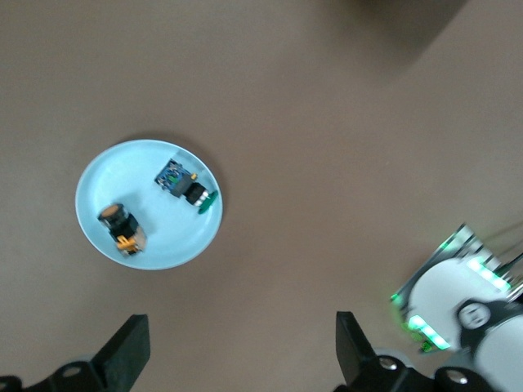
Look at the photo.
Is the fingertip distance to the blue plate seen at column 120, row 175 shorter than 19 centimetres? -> no
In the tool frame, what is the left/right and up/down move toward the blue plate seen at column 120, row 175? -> left: 17.8 centimetres and up: 7.2 centimetres
